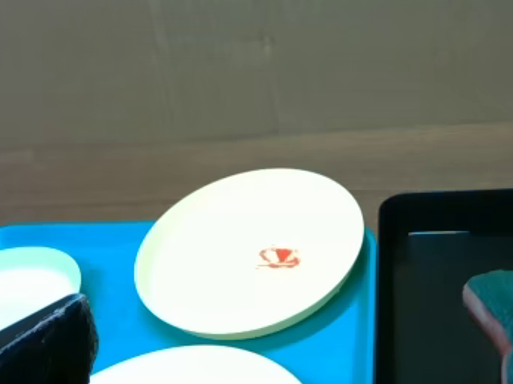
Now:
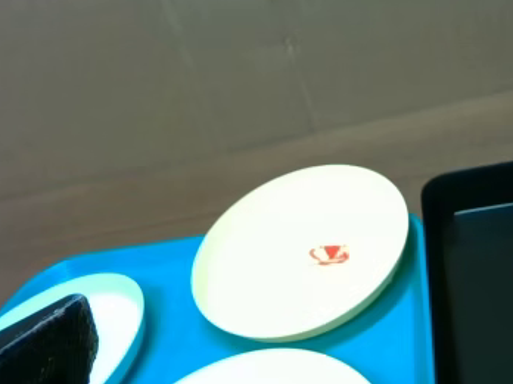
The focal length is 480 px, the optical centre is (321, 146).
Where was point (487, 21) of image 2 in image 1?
[462, 52]
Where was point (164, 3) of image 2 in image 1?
out of view
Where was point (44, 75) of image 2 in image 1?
[5, 32]
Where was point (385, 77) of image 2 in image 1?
[357, 90]
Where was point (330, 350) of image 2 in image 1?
[270, 353]
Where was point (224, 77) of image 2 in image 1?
[196, 64]
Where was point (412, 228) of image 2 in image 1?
[365, 242]
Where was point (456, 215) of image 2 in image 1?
[410, 235]
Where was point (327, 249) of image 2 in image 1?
[279, 252]
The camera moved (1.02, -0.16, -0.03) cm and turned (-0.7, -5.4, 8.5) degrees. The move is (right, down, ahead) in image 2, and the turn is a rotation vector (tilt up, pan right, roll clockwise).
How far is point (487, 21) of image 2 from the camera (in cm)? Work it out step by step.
Same point in image 1: (462, 52)
Lens distortion: small
Without the rotation = (462, 52) rotated by (0.7, 5.4, -8.5) degrees = (496, 19)
Shift in x = 496 − 487 = 9 px, too small to triangulate
Estimated depth ≈ 56.4 cm
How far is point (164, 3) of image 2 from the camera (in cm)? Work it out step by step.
Same point in image 1: out of view, so can't triangulate
Estimated depth ≈ 61.8 cm
